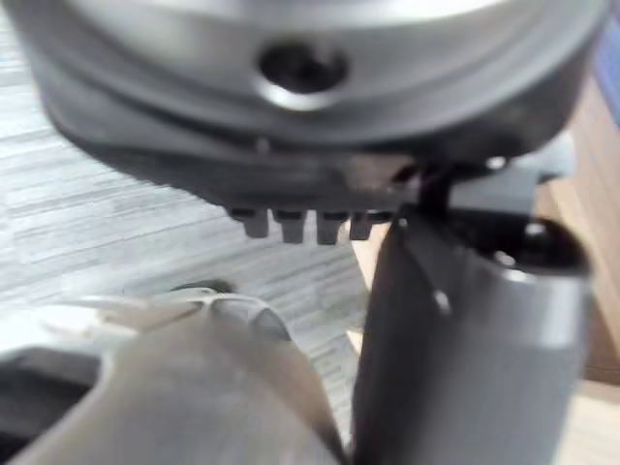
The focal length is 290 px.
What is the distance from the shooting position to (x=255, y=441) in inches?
2.95

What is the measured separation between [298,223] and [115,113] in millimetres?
64

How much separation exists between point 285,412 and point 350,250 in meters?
0.593

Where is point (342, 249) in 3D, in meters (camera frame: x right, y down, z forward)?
(0.047, -0.004, 0.671)

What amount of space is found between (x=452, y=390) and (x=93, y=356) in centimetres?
14.0

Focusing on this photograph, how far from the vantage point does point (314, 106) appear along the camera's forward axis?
0.049 metres

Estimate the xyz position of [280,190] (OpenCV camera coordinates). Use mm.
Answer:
(-10, -15, 71)

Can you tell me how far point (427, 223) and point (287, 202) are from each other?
0.039 m

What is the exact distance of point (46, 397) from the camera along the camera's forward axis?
0.114 m

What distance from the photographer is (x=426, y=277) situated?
0.168 feet

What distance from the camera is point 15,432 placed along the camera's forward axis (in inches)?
4.03

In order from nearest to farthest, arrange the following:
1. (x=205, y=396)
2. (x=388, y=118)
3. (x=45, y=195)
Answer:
(x=388, y=118) < (x=205, y=396) < (x=45, y=195)

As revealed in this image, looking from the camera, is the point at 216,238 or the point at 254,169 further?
the point at 216,238

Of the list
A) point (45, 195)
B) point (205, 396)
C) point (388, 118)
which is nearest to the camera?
point (388, 118)

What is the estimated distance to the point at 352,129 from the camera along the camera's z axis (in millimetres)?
50

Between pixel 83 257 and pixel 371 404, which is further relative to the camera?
pixel 83 257

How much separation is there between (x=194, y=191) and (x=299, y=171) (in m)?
0.031

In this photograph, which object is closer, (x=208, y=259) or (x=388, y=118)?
(x=388, y=118)

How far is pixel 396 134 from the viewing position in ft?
0.163

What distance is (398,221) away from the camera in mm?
64

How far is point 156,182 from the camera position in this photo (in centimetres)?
6.9

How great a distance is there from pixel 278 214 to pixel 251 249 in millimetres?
521

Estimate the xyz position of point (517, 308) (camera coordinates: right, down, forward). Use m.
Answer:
(0.029, 0.008, 0.042)
